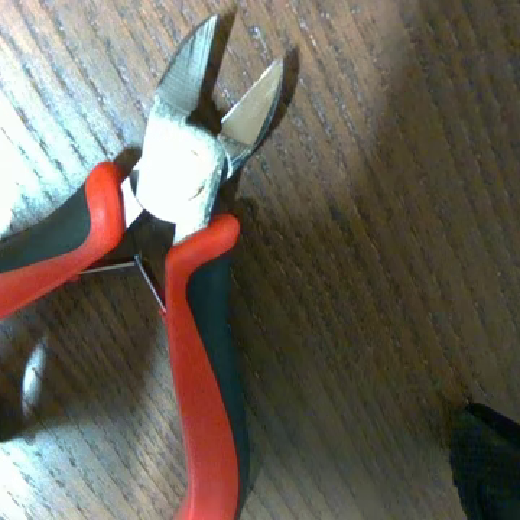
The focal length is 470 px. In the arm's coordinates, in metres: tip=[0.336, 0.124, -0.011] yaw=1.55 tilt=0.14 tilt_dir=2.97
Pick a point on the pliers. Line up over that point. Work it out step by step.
Pliers: at (15, 269)
Going straight down, the gripper lands at: (218, 428)
Gap right in the picture ≈ -0.032 m
Gap up in the picture ≈ 0.037 m
Picture right, in the arm's axes = (cos(yaw), sin(yaw)) = (cos(1.55), sin(1.55)) = (0.021, 1.000)
Picture up, in the arm's axes = (-sin(yaw), cos(yaw)) = (-1.000, 0.021)
Move = gap right × picture right + gap up × picture up = -0.032 × (0.021, 1.000) + 0.037 × (-1.000, 0.021) = (-0.038, -0.031) m
Goal = tip + move = (0.336, 0.124) + (-0.038, -0.031) = (0.298, 0.093) m
Distance to move = √((-0.038)² + (-0.031)²) = 0.049 m
Already lined up (within 0.02 m)? 0.049 ≥ 0.02, so no
